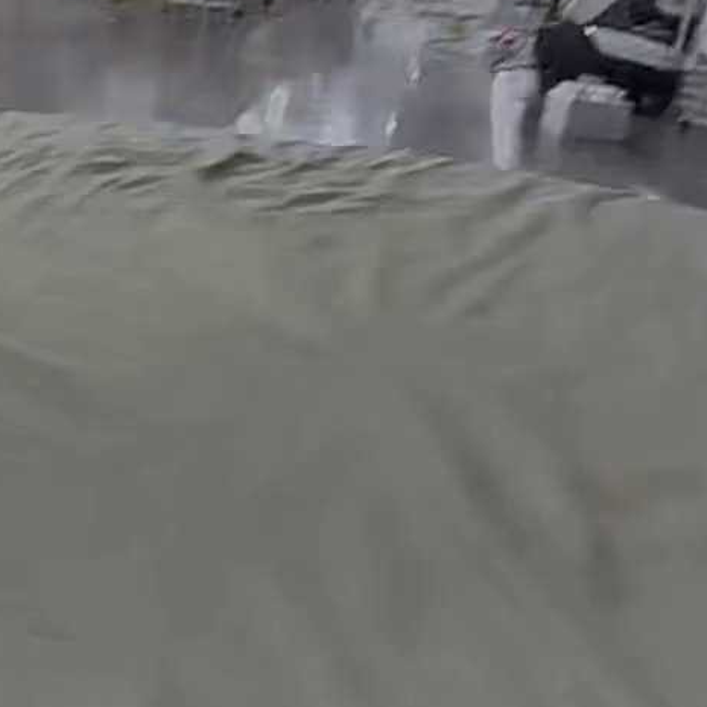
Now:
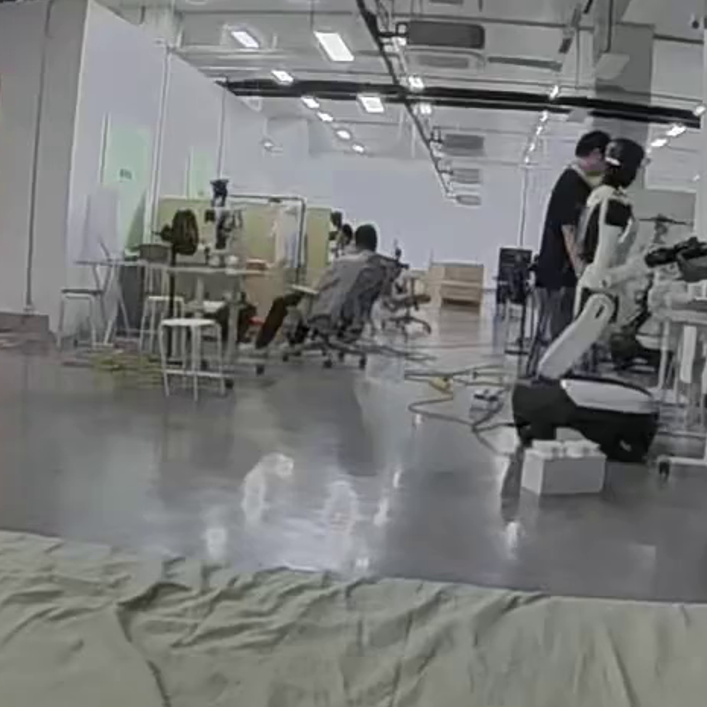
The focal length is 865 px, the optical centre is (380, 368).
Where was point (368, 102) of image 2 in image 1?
out of view
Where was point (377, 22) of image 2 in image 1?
out of view
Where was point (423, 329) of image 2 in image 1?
out of view
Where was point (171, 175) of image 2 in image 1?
out of view
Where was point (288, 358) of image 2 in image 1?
out of view
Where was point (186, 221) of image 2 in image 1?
out of view
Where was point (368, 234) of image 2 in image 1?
out of view
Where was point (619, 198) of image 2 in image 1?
out of view
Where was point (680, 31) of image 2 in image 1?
out of view
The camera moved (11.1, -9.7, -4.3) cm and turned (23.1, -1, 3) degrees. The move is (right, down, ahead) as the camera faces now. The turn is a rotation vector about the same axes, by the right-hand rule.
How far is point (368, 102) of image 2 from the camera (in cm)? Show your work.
Match in image 1: out of view, so can't triangulate
Depth by eye: about 745.7 cm
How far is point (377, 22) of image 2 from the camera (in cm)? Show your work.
Match in image 1: out of view, so can't triangulate
Depth by eye: about 751.1 cm
